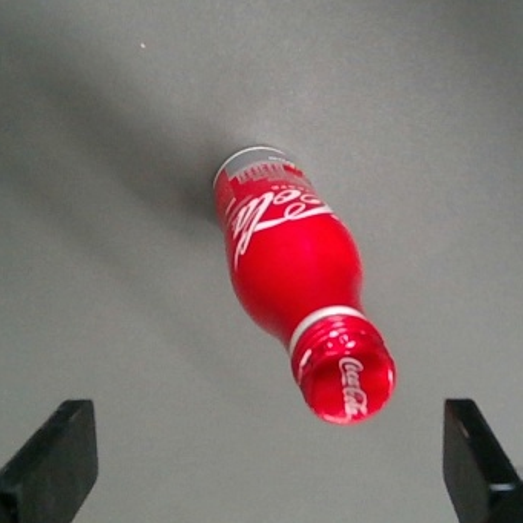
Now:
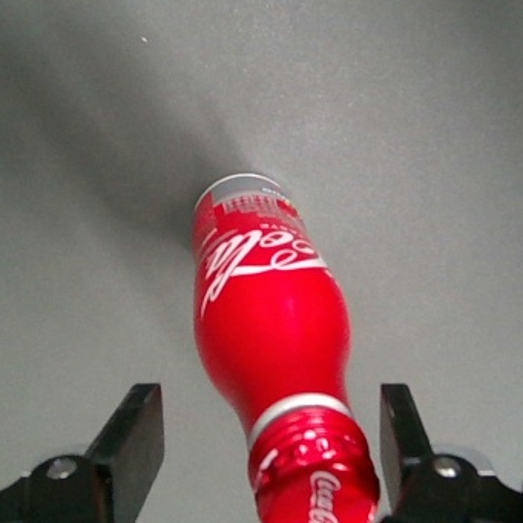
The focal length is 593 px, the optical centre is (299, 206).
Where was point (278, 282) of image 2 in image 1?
[293, 229]
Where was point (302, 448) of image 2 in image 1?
[329, 344]
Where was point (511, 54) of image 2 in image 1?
out of view
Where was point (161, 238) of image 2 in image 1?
[188, 216]
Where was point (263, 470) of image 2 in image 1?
[302, 366]
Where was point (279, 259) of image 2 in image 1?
[291, 211]
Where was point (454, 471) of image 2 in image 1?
on the gripper
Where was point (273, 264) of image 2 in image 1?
[287, 216]
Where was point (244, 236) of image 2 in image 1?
[259, 199]
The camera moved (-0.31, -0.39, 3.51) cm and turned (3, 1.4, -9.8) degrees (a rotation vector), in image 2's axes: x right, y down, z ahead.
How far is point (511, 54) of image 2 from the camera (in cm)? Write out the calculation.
In image 1: out of view, so can't triangulate
Depth ≈ 29.1 cm
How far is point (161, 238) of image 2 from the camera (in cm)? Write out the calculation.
In image 1: (188, 216)
Lens distortion: small
Without the rotation = (188, 216) rotated by (-3, -1.4, 9.8) degrees = (170, 227)
Parallax in y = 227 − 238 = -11 px
Pixels from centre = 227 − 206 = 21 px
Depth = (focal length × move down − pixels from centre × move ahead) ÷ parallax = (593 × (-0.39) − 21 × 3.51) ÷ (-11) = (-231.27 − 73.71) ÷ (-11) = -304.98 ÷ (-11) = 27.7 cm
